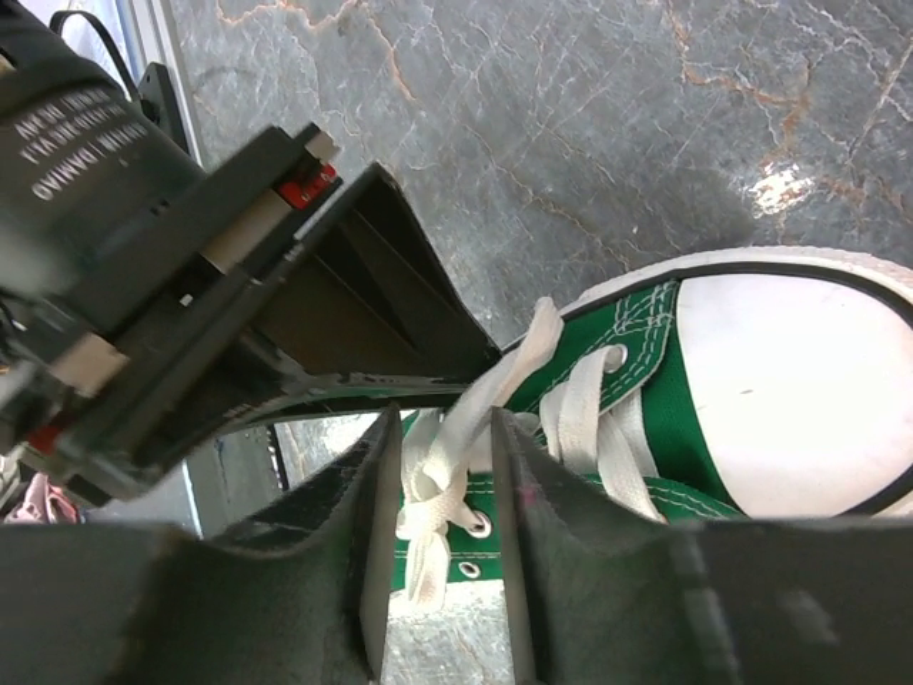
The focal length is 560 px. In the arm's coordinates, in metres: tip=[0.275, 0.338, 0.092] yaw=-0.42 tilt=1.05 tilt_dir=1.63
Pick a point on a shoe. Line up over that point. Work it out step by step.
Shoe: pixel (728, 381)
Going straight down, the gripper lands at: (472, 417)
Error right in the picture: about 0.061 m
Error up in the picture: about 0.011 m
Picture right, in the arm's axes = (cos(yaw), sin(yaw)) = (cos(-0.42), sin(-0.42)) = (0.913, -0.408)
Picture up, in the arm's axes = (-sin(yaw), cos(yaw)) = (0.408, 0.913)
Move = error right * picture right + error up * picture up = 0.061 * (0.913, -0.408) + 0.011 * (0.408, 0.913) = (0.060, -0.015) m
Target = tip + move = (0.275, 0.338) + (0.060, -0.015) = (0.335, 0.323) m
Distance to move = sqrt(0.060^2 + (-0.015)^2) = 0.062 m
Already lined up (within 0.02 m)? 0.062 >= 0.02, so no
